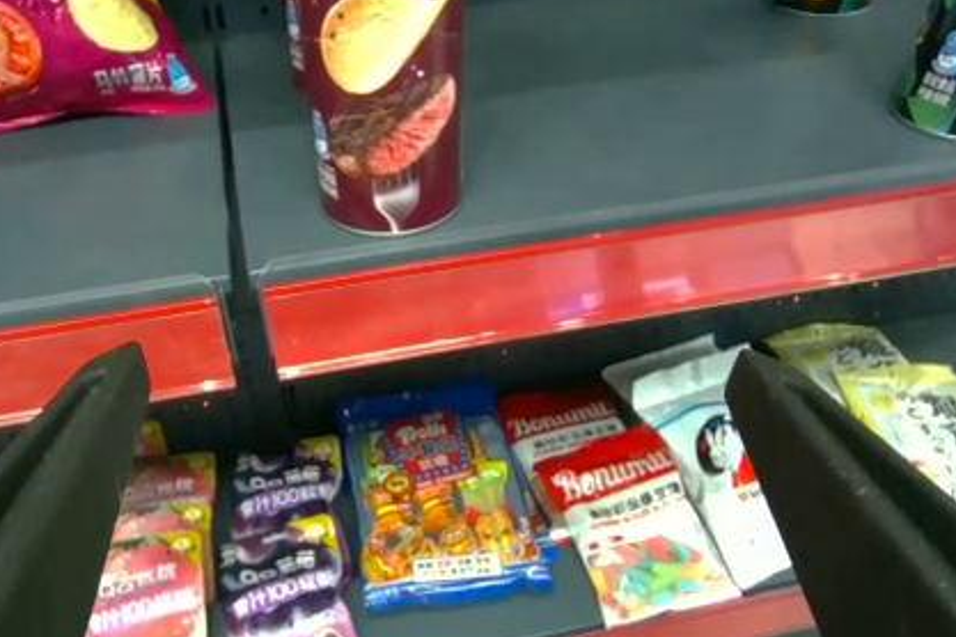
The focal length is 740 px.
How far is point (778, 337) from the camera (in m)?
0.84
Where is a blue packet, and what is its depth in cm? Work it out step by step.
Position in the image: (450, 551)
Edges: (358, 508), (519, 484)
Size in the image = sqrt((519 - 358)^2 + (508 - 484)^2) = 163 px
Physical size: about 15.2 cm
Distance from the camera = focal length * physical size / size in the image = 740 * 15.2 / 163 = 69.0 cm
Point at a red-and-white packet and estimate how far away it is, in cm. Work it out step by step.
Position in the image: (613, 484)
Edges: (598, 441), (673, 609)
Size in the image = sqrt((673 - 598)^2 + (609 - 441)^2) = 184 px
Physical size: about 16.2 cm
Distance from the camera = focal length * physical size / size in the image = 740 * 16.2 / 184 = 65.2 cm
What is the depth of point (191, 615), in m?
0.62
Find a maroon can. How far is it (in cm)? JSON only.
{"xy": [379, 28], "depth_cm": 26.7}
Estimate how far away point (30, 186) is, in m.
0.38
